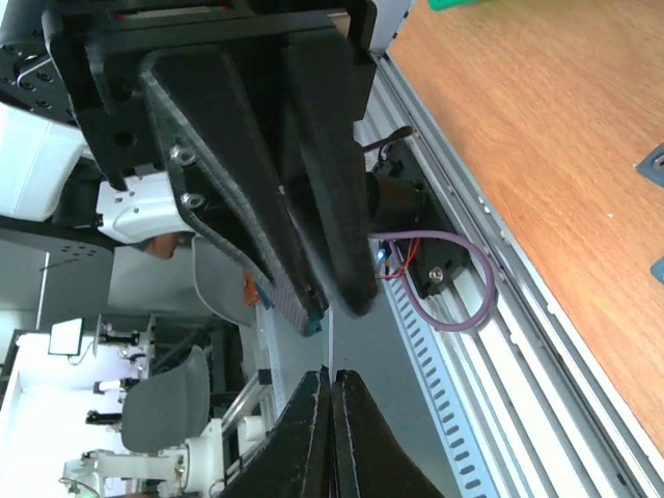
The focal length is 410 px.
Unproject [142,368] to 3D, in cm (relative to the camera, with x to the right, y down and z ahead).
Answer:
(-148.0, 97.6, 322.0)

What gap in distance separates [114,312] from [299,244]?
3.54 m

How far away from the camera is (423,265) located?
0.42 m

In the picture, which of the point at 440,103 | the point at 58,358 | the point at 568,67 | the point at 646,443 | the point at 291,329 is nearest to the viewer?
the point at 646,443

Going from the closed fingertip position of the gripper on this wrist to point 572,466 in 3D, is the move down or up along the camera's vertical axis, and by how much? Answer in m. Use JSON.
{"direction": "down", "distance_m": 0.116}

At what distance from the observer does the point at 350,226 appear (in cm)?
10.5

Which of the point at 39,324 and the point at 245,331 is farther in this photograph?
the point at 245,331

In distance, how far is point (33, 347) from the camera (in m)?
2.93

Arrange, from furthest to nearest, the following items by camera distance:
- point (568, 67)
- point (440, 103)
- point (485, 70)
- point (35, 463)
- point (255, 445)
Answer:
1. point (35, 463)
2. point (255, 445)
3. point (440, 103)
4. point (485, 70)
5. point (568, 67)

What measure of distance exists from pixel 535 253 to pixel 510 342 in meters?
0.07

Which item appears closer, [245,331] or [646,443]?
[646,443]

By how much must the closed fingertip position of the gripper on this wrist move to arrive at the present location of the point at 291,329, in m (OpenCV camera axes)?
(-0.066, 0.110, 0.608)

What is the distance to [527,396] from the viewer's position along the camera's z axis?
1.014 feet

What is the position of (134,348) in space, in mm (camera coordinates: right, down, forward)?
(-1494, 784, 3113)

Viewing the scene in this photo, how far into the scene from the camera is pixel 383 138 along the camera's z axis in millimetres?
535

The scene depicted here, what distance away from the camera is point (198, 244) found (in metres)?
1.05

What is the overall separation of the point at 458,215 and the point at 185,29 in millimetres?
333

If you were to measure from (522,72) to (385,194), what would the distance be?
15.9cm

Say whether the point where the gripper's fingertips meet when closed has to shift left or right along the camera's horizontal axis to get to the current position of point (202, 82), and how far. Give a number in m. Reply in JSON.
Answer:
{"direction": "left", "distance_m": 0.032}

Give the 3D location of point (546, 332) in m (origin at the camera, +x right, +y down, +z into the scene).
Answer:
(0.167, 0.066, 0.311)

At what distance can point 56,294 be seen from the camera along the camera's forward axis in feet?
2.60

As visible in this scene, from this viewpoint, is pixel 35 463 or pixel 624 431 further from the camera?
pixel 35 463

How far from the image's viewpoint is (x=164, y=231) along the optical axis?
0.40 m

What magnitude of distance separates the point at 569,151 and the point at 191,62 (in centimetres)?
29.6

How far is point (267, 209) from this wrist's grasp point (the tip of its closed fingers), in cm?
4.6

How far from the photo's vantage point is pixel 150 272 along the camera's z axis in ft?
10.22

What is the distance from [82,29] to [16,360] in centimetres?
363.3
